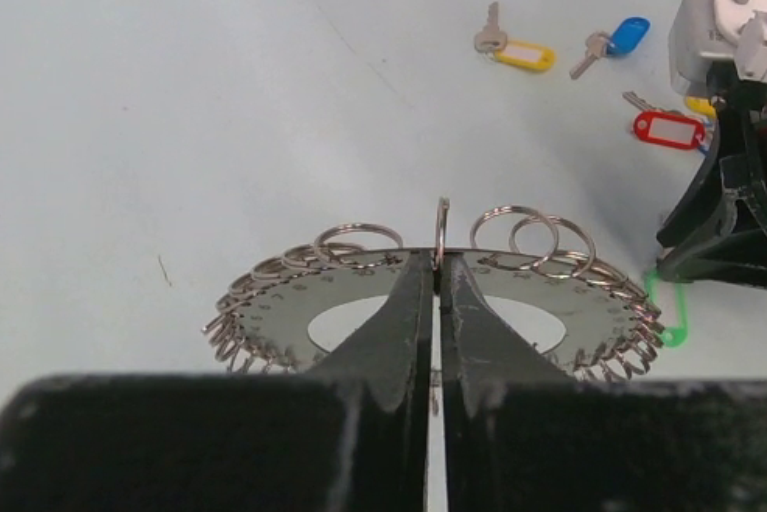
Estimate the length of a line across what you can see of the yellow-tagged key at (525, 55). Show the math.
Physical span ≈ 4.2 cm
Edges: (500, 50), (554, 61)
Apparent span = √((554 − 500)² + (61 − 50)²) = 55 px
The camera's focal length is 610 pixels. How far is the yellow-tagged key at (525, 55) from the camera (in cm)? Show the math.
Depth = focal length × physical span / apparent span = 610 × 4.2 / 55 = 46.6 cm
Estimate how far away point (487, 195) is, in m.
0.42
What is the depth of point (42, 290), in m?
0.39
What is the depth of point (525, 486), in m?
0.03
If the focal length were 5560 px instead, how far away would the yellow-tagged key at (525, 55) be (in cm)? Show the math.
Depth = focal length × physical span / apparent span = 5560 × 4.2 / 55 = 424.6 cm
